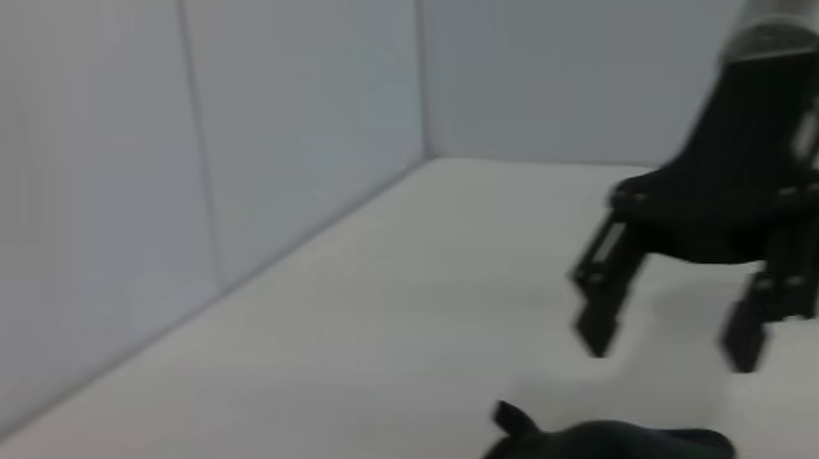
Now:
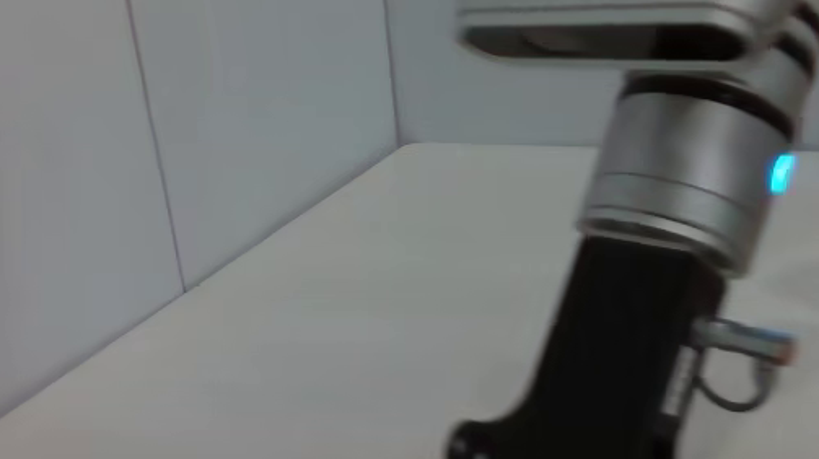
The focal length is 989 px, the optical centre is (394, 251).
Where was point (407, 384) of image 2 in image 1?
[435, 385]
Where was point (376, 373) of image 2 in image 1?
[406, 374]
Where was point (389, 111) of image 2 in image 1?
[419, 125]
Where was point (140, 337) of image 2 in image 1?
[184, 335]
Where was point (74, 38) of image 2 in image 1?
[132, 54]
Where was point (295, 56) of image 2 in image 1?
[332, 72]
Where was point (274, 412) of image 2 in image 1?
[310, 407]
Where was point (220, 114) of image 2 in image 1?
[261, 126]
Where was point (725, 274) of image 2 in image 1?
moved
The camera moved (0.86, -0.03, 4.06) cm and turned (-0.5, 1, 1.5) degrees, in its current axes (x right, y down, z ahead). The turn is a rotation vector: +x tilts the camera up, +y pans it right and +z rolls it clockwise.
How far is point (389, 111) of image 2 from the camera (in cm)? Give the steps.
In image 1: (419, 125)
Lens distortion: small
With the camera's turn undone = (419, 125) rotated by (0.5, -1, -1.5) degrees = (398, 116)
Parallax in x = 398 - 389 = 9 px, too small to triangulate
Estimated depth ~ 102.3 cm
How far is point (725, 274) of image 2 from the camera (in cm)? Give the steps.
In image 1: it moved, so can't triangulate
Estimated depth ~ 29.4 cm
